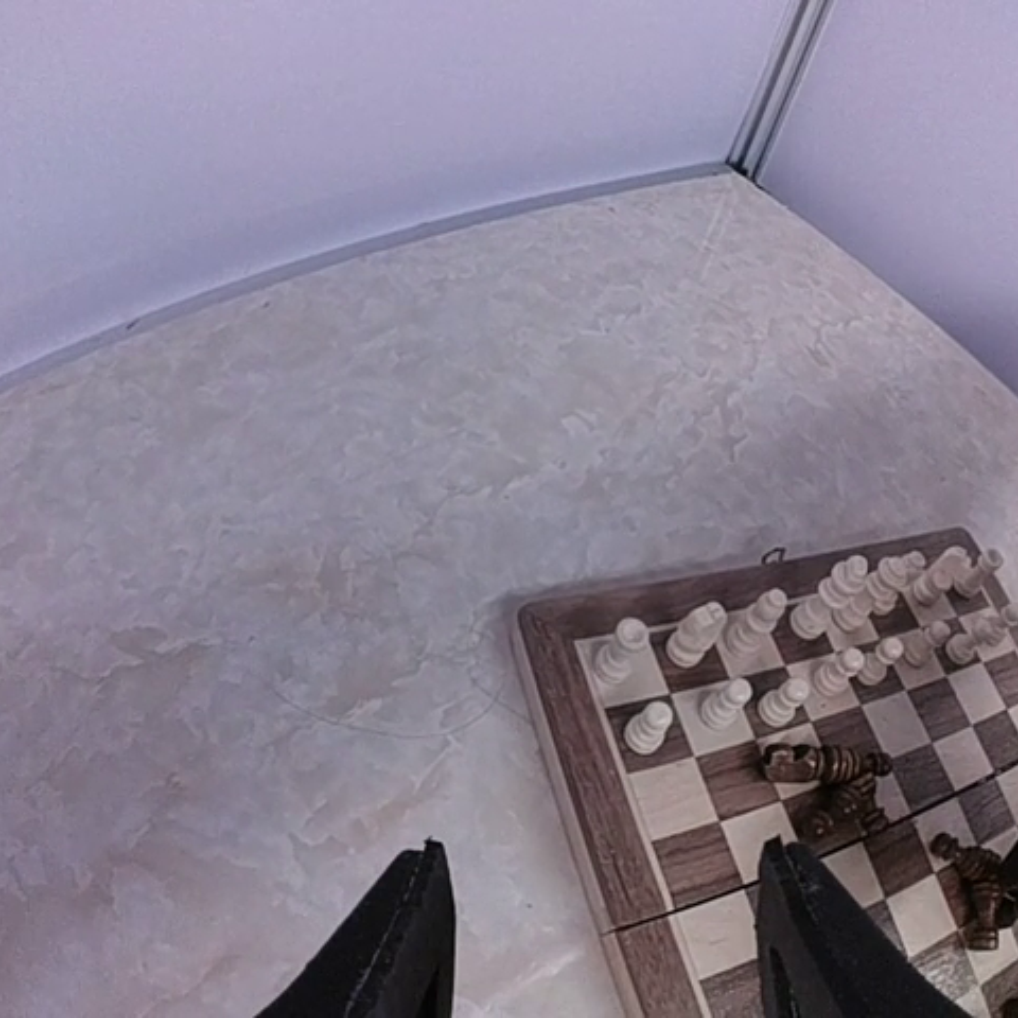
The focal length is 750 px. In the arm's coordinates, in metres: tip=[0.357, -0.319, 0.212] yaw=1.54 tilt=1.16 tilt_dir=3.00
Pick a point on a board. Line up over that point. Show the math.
Board: pixel (669, 826)
Where the gripper would land: (475, 975)
Offset right in the image ≈ 0.071 m
Offset up in the image ≈ 0.059 m
Image right, in the arm's axes = (cos(yaw), sin(yaw)) = (cos(1.54), sin(1.54)) = (0.031, 1.000)
Image up, in the arm's axes = (-sin(yaw), cos(yaw)) = (-1.000, 0.031)
Move = offset right · image right + offset up · image up = 0.071 · (0.031, 1.000) + 0.059 · (-1.000, 0.031) = (-0.057, 0.073) m
Target = tip + move = (0.357, -0.319) + (-0.057, 0.073) = (0.300, -0.246) m
Distance to move = √((-0.057)² + 0.073²) = 0.093 m
Already lined up (within 0.02 m)? 0.093 ≥ 0.02, so no
